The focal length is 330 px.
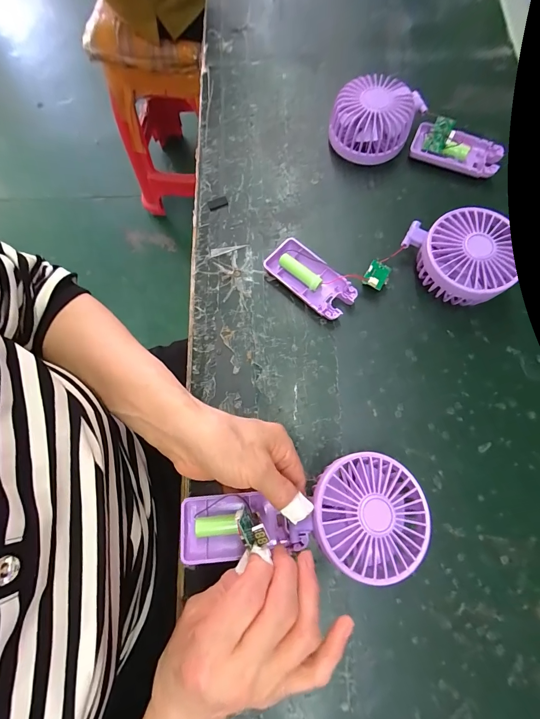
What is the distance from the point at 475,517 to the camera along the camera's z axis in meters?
0.28

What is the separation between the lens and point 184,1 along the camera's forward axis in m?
0.63

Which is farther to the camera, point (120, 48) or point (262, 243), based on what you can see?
point (120, 48)

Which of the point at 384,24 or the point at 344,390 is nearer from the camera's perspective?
the point at 344,390

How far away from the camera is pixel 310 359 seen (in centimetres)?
32.0

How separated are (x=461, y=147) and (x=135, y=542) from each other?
50.0 centimetres

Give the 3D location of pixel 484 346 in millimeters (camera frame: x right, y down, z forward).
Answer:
(208, -13, 318)

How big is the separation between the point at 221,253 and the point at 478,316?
0.27m

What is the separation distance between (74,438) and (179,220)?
1108 mm

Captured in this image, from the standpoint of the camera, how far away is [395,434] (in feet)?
0.98

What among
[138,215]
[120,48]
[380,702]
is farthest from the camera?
[138,215]

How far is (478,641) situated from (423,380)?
0.690 feet

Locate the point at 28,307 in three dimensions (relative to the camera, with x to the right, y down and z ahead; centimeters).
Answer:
(-19.0, -4.1, 25.8)

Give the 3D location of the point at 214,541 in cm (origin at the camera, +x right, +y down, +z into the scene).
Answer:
(-4.1, 13.5, 24.3)

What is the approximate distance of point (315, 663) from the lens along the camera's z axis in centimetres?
19.3

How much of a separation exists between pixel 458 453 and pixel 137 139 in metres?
1.14

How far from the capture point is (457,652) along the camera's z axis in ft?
0.85

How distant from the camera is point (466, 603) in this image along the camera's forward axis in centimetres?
26.4

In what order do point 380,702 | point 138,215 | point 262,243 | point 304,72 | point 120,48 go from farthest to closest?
1. point 138,215
2. point 120,48
3. point 304,72
4. point 262,243
5. point 380,702

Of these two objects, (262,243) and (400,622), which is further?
(262,243)

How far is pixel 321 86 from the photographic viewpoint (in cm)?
40.8

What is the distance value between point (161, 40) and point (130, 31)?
61 mm

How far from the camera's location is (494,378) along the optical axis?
31.1 cm
